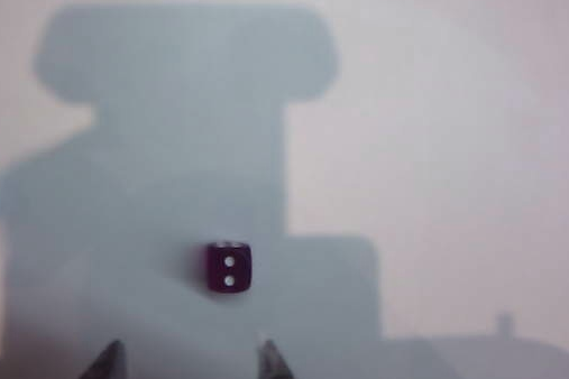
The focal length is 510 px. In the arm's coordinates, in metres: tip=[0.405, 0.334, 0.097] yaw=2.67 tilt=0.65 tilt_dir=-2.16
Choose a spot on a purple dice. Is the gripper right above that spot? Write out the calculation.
Purple dice: pixel (228, 258)
Where the gripper would land: (196, 291)
Offset right in the image ≈ 0.008 m
Offset up in the image ≈ 0.011 m
Image right, in the arm's axes = (cos(yaw), sin(yaw)) = (cos(2.67), sin(2.67)) = (-0.891, 0.454)
Image up, in the arm's axes = (-sin(yaw), cos(yaw)) = (-0.454, -0.891)
Move = offset right × image right + offset up × image up = 0.008 × (-0.891, 0.454) + 0.011 × (-0.454, -0.891) = (-0.012, -0.006) m
Goal = tip + move = (0.405, 0.334) + (-0.012, -0.006) = (0.393, 0.328) m
Distance to move = √((-0.012)² + (-0.006)²) = 0.013 m
Lined up (within 0.02 m)? 0.013 < 0.02, so yes
